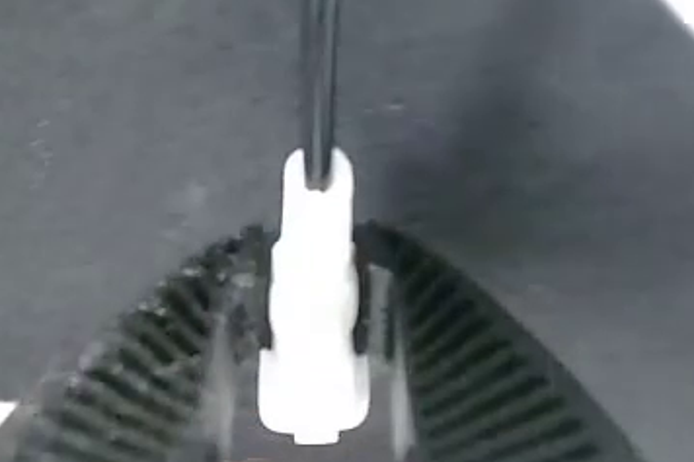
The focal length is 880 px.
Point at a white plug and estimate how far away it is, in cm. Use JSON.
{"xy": [314, 377], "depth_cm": 12.5}
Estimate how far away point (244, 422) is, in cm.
18.9
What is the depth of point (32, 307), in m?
0.176
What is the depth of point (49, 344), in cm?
18.2
